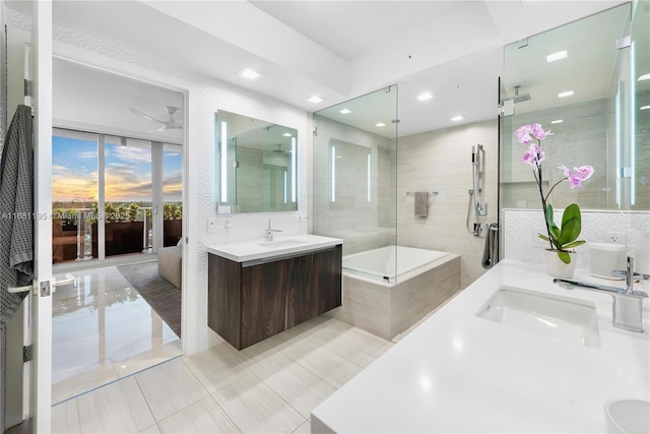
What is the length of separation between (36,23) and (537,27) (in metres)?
2.63

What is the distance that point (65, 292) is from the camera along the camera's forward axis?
364 centimetres

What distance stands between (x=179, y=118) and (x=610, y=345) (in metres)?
5.23

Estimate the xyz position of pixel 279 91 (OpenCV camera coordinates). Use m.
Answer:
(-0.44, -1.21, 2.61)

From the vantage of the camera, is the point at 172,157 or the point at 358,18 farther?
the point at 172,157

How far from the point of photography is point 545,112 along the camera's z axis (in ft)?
6.13

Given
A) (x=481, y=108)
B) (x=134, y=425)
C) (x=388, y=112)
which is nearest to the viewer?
(x=134, y=425)

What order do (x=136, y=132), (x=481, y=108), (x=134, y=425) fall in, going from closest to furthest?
(x=134, y=425)
(x=481, y=108)
(x=136, y=132)

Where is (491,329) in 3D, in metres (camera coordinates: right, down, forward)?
(0.53, 0.36, 0.86)

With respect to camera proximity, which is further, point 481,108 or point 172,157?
point 172,157

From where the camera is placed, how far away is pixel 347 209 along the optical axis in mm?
3068

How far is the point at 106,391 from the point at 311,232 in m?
2.17

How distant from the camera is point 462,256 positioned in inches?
151

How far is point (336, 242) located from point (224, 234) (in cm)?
107

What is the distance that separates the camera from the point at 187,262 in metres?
2.26

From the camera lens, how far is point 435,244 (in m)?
4.12

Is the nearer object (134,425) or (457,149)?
(134,425)

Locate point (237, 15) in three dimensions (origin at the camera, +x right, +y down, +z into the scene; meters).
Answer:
(-0.60, -1.38, 1.85)

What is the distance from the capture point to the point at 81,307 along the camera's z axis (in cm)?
313

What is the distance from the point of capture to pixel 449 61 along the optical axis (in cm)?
203

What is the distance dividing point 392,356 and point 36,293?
1423 mm

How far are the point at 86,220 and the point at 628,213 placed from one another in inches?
275

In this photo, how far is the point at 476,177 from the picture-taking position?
3.69 metres
